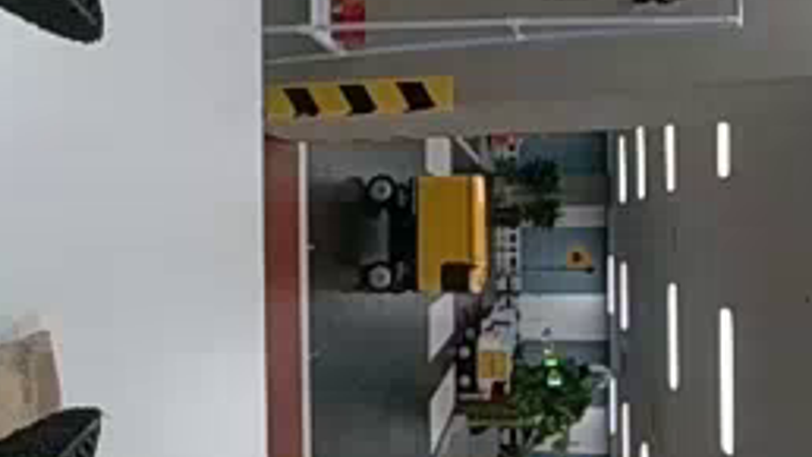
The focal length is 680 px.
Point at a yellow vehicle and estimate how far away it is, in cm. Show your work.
Location: (435, 206)
Opposite edges: (424, 178), (424, 291)
Apparent span = 291 - 178 = 113 px
Actual span ~ 69.4 cm
Depth = focal length * actual span / apparent span = 680 * 69.4 / 113 = 417.6 cm
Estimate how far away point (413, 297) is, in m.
5.974
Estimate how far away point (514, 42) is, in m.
2.045
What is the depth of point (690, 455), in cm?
737.9
